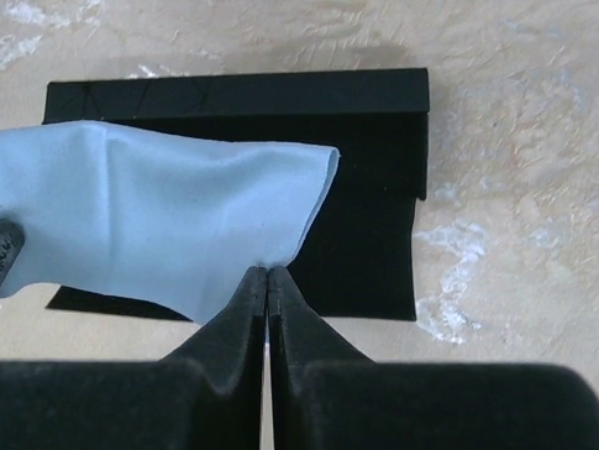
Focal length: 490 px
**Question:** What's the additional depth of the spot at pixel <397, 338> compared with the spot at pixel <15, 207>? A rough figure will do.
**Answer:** 7cm.

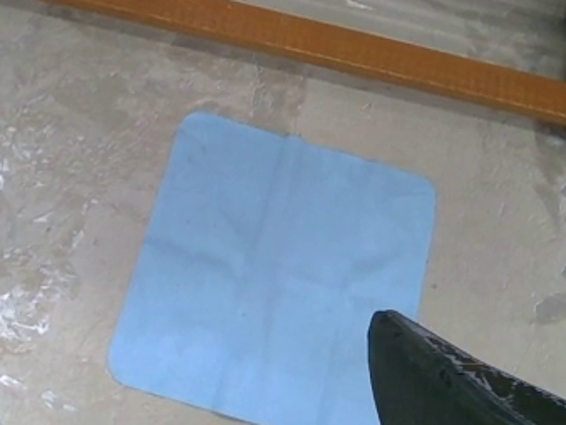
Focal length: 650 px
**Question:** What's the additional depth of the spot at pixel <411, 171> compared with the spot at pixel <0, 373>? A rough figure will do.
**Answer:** 7cm.

